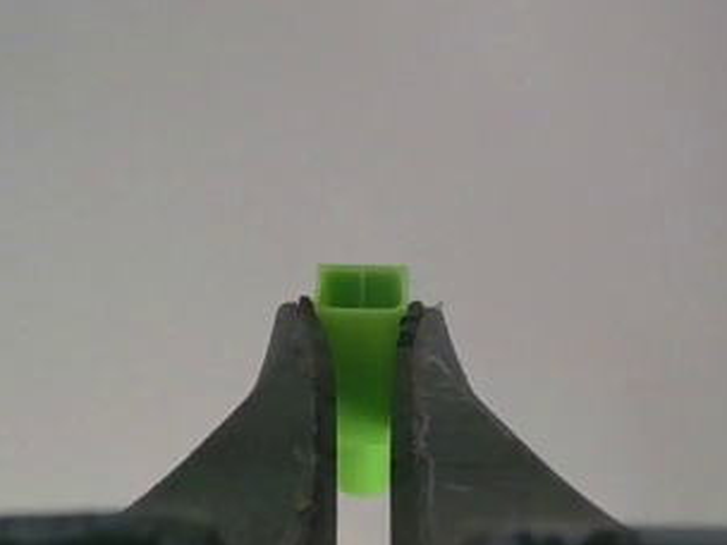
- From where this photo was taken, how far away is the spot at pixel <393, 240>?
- 333 mm from the camera.
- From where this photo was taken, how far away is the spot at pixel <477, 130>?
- 350 mm from the camera.
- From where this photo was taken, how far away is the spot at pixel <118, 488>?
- 288 mm from the camera.
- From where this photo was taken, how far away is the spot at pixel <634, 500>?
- 387 mm from the camera.
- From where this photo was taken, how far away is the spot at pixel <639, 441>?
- 389 mm from the camera.
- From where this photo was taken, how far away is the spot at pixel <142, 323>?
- 291 mm from the camera.
